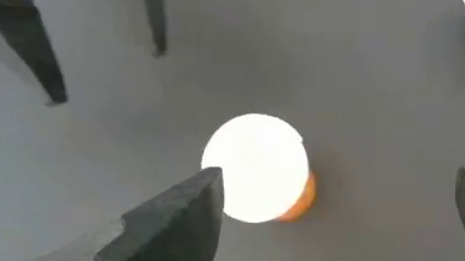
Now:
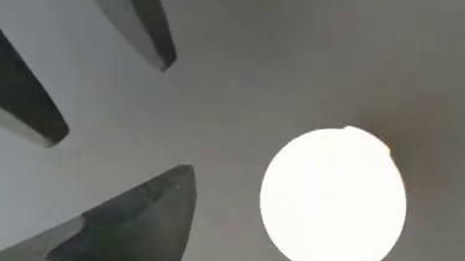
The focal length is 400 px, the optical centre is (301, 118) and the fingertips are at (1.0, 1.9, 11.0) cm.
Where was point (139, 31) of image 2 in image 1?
[145, 25]
